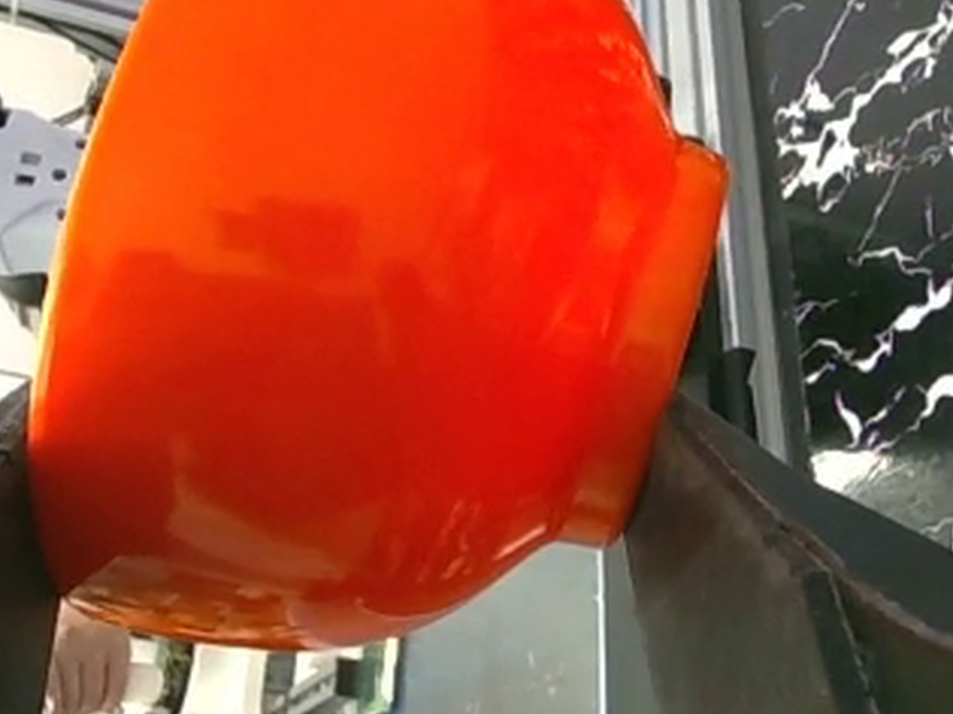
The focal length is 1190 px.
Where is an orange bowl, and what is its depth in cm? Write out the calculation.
Location: (379, 270)
Edge pixels: (83, 172), (675, 369)
Span in pixels = √((675 − 83)² + (369 − 172)²) = 624 px
True span ≈ 6.4 cm
Distance = focal length × true span / span in pixels = 1190 × 6.4 / 624 = 12.2 cm
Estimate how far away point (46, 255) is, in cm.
51.1
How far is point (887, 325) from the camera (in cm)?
44.1
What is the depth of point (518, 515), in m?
0.126
